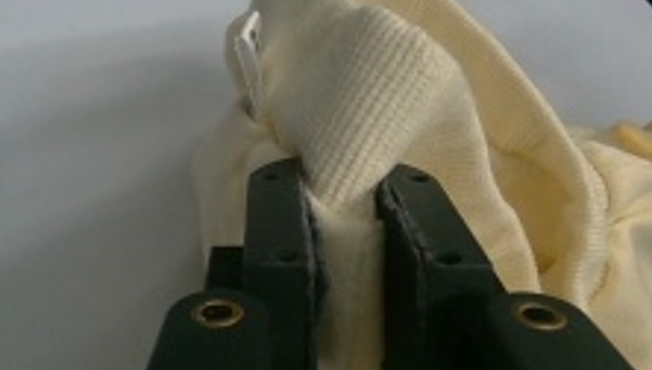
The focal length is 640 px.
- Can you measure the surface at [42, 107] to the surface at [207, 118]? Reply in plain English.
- The estimated distance from the surface at [207, 118] to the surface at [42, 107] is 0.054 m.
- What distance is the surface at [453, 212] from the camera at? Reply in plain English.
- The camera sees the surface at [453, 212] at a depth of 0.093 m.
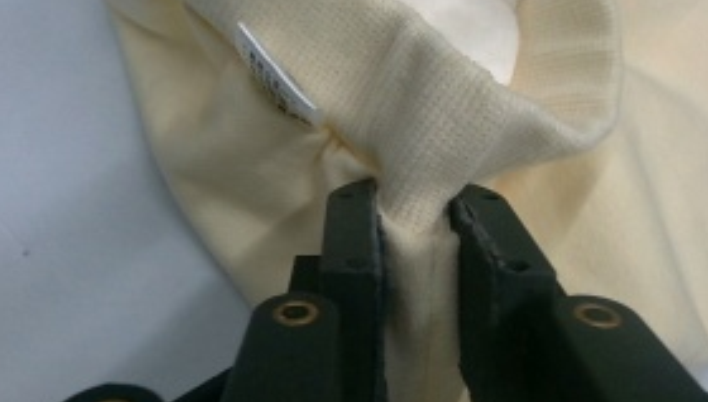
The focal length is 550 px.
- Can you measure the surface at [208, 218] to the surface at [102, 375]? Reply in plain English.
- The estimated distance from the surface at [102, 375] to the surface at [208, 218] is 0.037 m.
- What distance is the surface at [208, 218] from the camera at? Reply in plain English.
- The camera sees the surface at [208, 218] at a depth of 0.108 m.
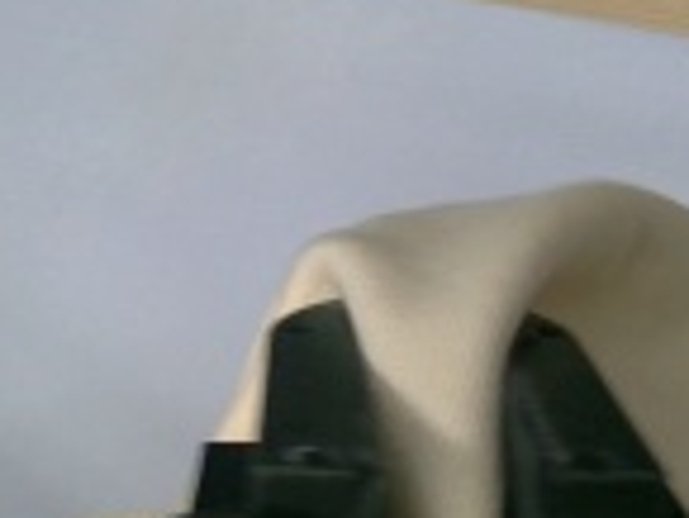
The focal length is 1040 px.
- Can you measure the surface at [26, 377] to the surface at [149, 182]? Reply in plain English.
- The estimated distance from the surface at [149, 182] to the surface at [26, 377] is 0.083 m.
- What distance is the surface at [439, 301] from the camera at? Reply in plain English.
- The camera sees the surface at [439, 301] at a depth of 0.097 m.
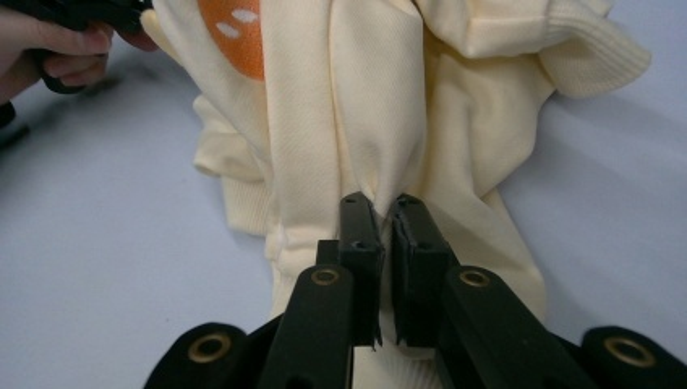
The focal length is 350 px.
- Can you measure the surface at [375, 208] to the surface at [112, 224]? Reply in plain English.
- The estimated distance from the surface at [112, 224] to the surface at [375, 208] is 0.169 m.
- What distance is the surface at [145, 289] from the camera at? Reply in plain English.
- The camera sees the surface at [145, 289] at a depth of 0.166 m.
